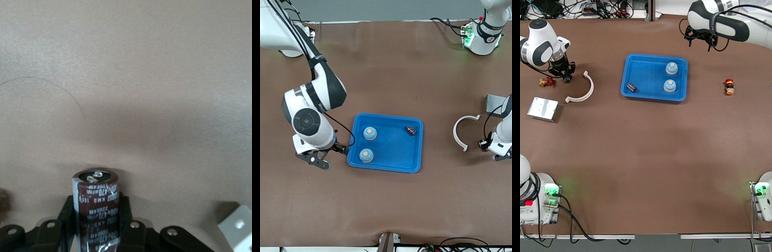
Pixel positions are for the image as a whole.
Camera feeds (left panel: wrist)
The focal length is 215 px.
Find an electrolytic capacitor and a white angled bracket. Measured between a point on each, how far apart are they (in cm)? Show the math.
Electrolytic capacitor: pixel (97, 212), depth: about 12.9 cm
White angled bracket: pixel (243, 229), depth: about 14.0 cm
Offset across the image: about 9.7 cm
Depth offset = 14.0 - 12.9 = 1.1 cm
Straight-line distance = sqrt(offset across the image^2 + depth offset^2) = sqrt(9.7^2 + 1.1^2) = 9.8 cm
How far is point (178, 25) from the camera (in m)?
0.138
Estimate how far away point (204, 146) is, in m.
0.151
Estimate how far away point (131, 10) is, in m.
0.138
